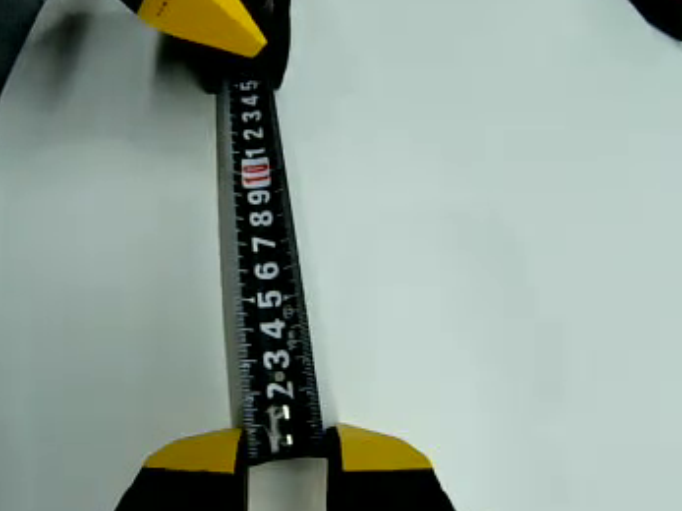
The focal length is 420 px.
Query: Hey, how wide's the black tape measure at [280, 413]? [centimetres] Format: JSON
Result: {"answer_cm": 2.2}
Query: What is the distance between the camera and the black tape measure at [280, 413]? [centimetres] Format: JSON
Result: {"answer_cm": 10.9}
